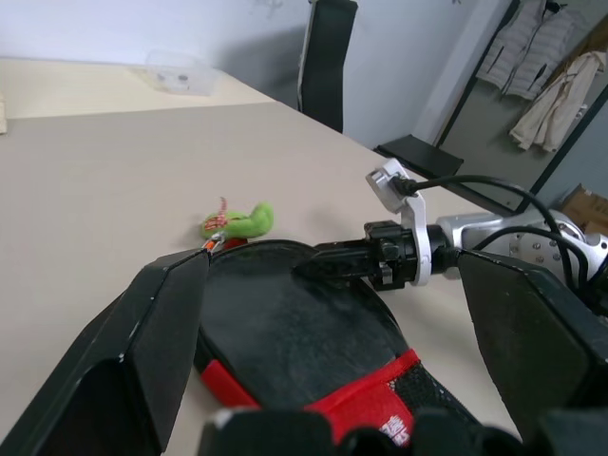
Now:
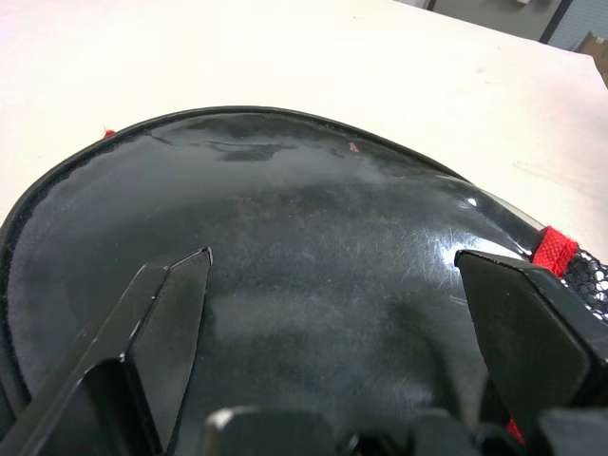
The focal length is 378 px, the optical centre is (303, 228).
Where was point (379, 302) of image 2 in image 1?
[313, 399]
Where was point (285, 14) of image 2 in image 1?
[310, 181]
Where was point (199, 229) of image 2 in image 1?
[236, 345]
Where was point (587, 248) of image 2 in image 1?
[450, 392]
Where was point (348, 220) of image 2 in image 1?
[309, 353]
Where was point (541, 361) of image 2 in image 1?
on the gripper
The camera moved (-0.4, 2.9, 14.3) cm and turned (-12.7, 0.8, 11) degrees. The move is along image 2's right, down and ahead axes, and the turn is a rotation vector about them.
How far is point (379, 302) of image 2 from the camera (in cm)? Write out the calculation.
In image 1: (313, 399)
Lens distortion: small
Without the rotation = (313, 399) rotated by (12.7, -0.8, -11) degrees = (330, 302)
Shift in x = 330 - 379 = -49 px
Pixels from centre = 330 - 303 = 27 px
Depth = (focal length * move right - pixels from centre * move ahead) / shift = (378 * (-0.4) - 27 * 14.3) / (-49) = (-151.2 - 386.1) / (-49) = -537.3 / (-49) = 11.0 cm
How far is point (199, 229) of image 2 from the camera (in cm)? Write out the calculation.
In image 1: (236, 345)
Lens distortion: small
Without the rotation = (236, 345) rotated by (12.7, -0.8, -11) degrees = (248, 269)
Shift in x = 248 - 199 = 49 px
Pixels from centre = 248 - 303 = -55 px
Depth = (focal length * move right - pixels from centre * move ahead) / shift = (378 * (-0.4) - (-55) * 14.3) / 49 = (-151.2 - (-786.5)) / 49 = 635.3 / 49 = 13.0 cm
